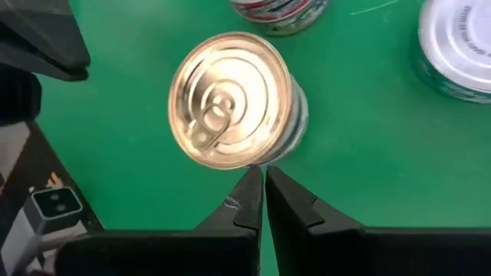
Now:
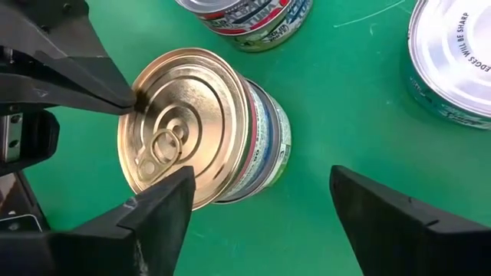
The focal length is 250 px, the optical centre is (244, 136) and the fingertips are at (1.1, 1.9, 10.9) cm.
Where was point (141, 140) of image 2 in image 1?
[190, 114]
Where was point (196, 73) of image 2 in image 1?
[239, 55]
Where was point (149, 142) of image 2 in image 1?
[199, 115]
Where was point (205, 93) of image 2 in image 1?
[249, 71]
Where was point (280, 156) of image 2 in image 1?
[301, 125]
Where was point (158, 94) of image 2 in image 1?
[204, 73]
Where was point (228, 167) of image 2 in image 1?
[274, 129]
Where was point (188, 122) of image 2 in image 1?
[233, 95]
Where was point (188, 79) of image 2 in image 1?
[232, 59]
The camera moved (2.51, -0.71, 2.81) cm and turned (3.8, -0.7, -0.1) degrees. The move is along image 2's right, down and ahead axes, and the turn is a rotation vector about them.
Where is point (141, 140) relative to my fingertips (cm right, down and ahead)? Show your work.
In image 1: (190, 114)
Lens distortion: small
Without the rotation = (190, 114) rotated by (-3.8, 0.7, 0.1) degrees = (193, 131)
Disparity in x = 193 - 141 = 52 px
Pixels from centre = 193 - 244 = -51 px
Depth = (focal length * move right - pixels from centre * move ahead) / disparity = (250 * 2.51 - (-51) * 2.81) / 52 = (627.5 - (-143.31)) / 52 = 770.81 / 52 = 14.8 cm
Right of the camera = (x - centre x) * depth / focal length = (141 - 244) * 14.8 / 250 = -6.1 cm
Down from the camera = (y - centre y) * depth / focal length = (140 - 136) * 14.8 / 250 = 0.2 cm
From the fingertips = (right, down, depth) - fingertips = (-6.1, 0.2, 14.8) - (1.1, 1.9, 10.9) = (-7.2, -1.7, 3.9) cm
Would closing now pinch that exact spot? no
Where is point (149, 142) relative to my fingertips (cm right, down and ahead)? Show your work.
In image 1: (199, 115)
Lens distortion: small
Without the rotation = (199, 115) rotated by (-3.8, 0.7, 0.1) degrees = (202, 132)
Disparity in x = 202 - 149 = 53 px
Pixels from centre = 202 - 244 = -42 px
Depth = (focal length * move right - pixels from centre * move ahead) / disparity = (250 * 2.51 - (-42) * 2.81) / 53 = (627.5 - (-118.02)) / 53 = 745.52 / 53 = 14.1 cm
Right of the camera = (x - centre x) * depth / focal length = (149 - 244) * 14.1 / 250 = -5.4 cm
Down from the camera = (y - centre y) * depth / focal length = (142 - 136) * 14.1 / 250 = 0.3 cm
From the fingertips = (right, down, depth) - fingertips = (-5.4, 0.3, 14.1) - (1.1, 1.9, 10.9) = (-6.5, -1.6, 3.2) cm
Would closing now pinch that exact spot? no
